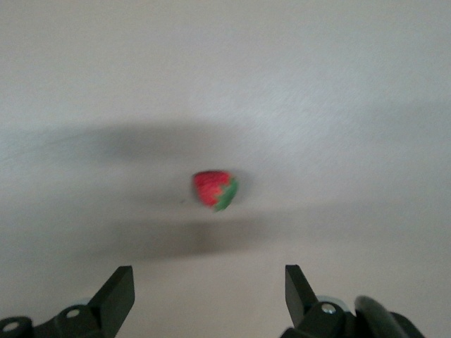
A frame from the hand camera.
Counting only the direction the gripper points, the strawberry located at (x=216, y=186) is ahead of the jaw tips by 5.1 centimetres.
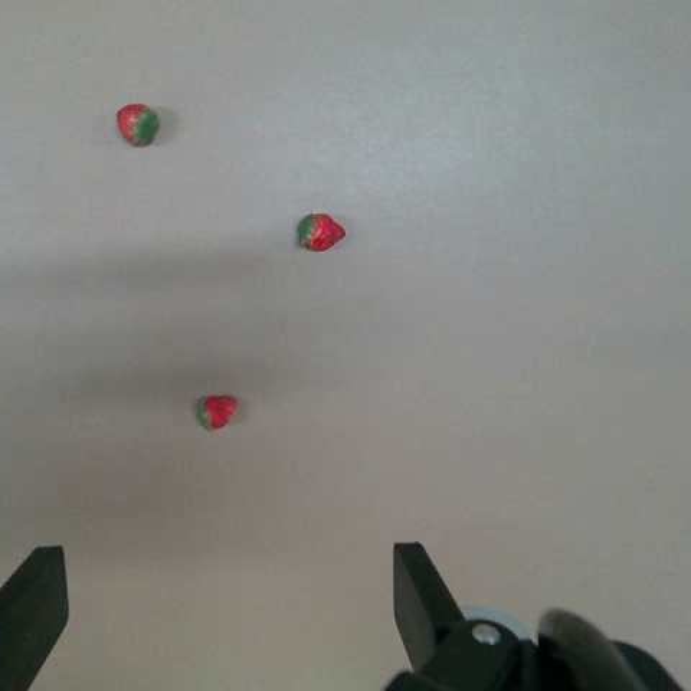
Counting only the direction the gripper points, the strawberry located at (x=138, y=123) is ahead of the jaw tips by 31.1 centimetres.
